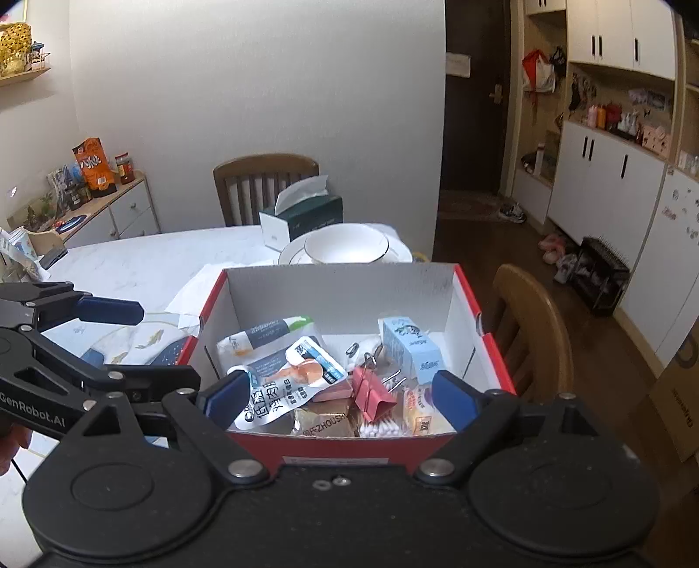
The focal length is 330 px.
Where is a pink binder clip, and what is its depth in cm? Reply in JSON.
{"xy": [371, 391], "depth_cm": 29.3}
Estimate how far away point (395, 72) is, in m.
0.990
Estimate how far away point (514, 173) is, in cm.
255.7
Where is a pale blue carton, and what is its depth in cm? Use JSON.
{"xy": [409, 345], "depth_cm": 29.0}
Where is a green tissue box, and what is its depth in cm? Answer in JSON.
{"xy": [301, 216], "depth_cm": 56.4}
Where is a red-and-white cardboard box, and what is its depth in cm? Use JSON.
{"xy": [341, 284], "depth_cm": 37.8}
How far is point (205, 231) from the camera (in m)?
0.700
